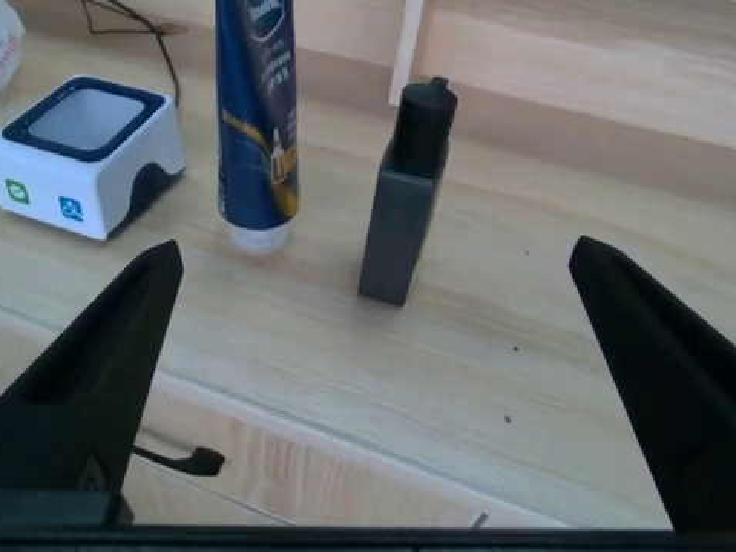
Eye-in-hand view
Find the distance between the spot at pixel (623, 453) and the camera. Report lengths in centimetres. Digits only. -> 30.3
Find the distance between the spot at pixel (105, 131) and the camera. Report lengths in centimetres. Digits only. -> 35.3
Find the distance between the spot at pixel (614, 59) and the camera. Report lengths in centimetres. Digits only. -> 57.7
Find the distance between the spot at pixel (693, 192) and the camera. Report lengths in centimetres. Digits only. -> 51.8
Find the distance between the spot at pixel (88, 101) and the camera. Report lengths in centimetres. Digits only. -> 37.3
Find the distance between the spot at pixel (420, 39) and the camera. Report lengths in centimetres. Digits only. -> 56.1
